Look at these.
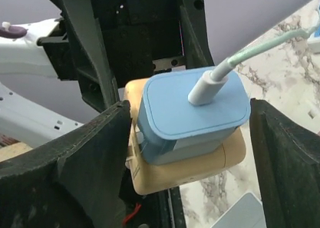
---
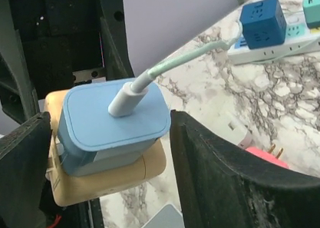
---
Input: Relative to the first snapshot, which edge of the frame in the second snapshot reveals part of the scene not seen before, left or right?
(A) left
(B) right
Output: (B)
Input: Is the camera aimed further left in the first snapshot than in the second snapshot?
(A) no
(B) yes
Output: (B)
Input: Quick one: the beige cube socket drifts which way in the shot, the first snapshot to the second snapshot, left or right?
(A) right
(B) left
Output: (B)
